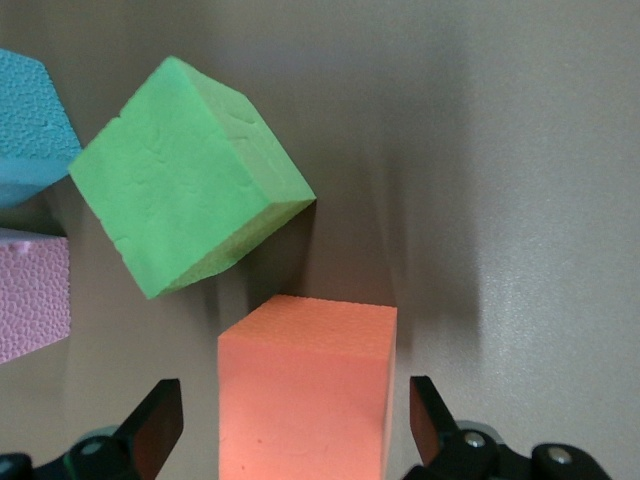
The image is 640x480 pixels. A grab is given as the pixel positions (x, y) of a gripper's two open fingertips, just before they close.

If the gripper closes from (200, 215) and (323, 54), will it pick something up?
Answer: No

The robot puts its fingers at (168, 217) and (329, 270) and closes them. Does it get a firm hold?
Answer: No

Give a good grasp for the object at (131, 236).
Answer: [[192, 289], [204, 67]]

